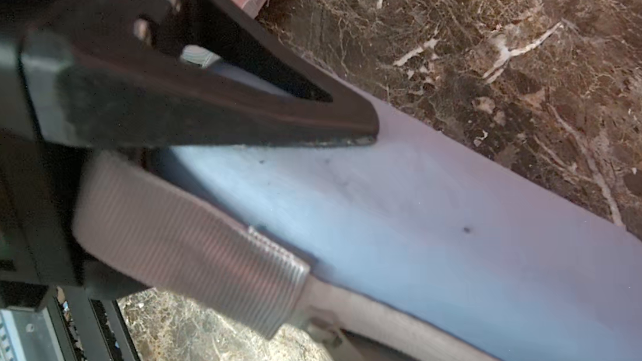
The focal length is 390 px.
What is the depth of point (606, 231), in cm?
12.9
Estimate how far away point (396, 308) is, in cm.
9.5
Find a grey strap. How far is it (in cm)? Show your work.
Pixel: (143, 226)
Edges: (79, 191), (294, 307)
Size in the image = sqrt((294 - 79)**2 + (307 - 191)**2) = 244 px
Physical size ~ 5.5 cm
Depth = focal length * physical size / size in the image = 390 * 5.5 / 244 = 8.8 cm
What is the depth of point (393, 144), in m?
0.119
